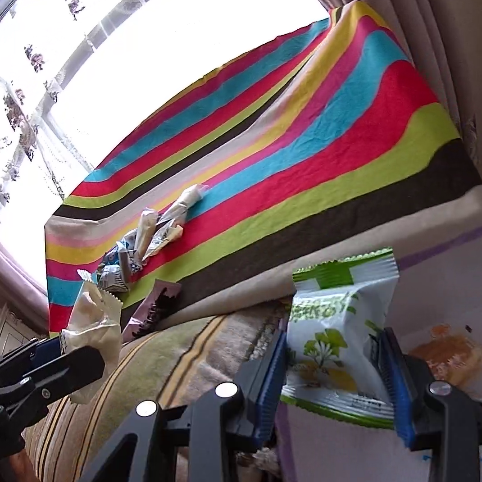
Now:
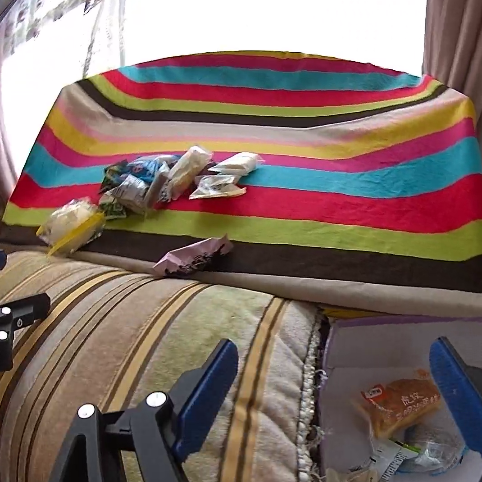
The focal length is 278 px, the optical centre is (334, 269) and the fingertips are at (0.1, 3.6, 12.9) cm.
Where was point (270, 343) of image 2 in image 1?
[189, 372]
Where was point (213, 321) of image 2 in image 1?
[143, 368]
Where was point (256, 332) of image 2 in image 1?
[177, 364]
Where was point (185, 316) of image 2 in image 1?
[125, 371]
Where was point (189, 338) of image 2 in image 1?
[122, 391]
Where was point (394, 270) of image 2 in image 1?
[333, 226]
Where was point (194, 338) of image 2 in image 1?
[125, 389]
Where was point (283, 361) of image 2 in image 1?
[200, 387]
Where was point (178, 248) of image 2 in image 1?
[136, 310]
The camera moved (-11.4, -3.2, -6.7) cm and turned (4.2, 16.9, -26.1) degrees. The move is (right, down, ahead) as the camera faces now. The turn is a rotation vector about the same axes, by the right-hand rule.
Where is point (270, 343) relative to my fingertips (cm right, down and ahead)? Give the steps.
Same point in image 1: (189, 372)
Lens distortion: too large to triangulate
Depth ≈ 18.3 cm
Right of the camera ≈ -4.5 cm
Down from the camera ≈ 5.1 cm
Offset = (right, down, depth) - fingertips = (-4.5, 5.1, 18.3) - (0.1, 3.6, 12.9) = (-4.6, 1.5, 5.4) cm
If I closed now, would that point be between the fingertips? no
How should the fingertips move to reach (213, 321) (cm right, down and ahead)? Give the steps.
Same point in image 1: (143, 368)
Lens distortion: too large to triangulate
Depth ≈ 16.9 cm
Right of the camera ≈ -8.0 cm
Down from the camera ≈ 3.5 cm
Offset = (right, down, depth) - fingertips = (-8.0, 3.5, 16.9) - (0.1, 3.6, 12.9) = (-8.1, -0.1, 4.0) cm
If I closed now, would that point be between the fingertips? no
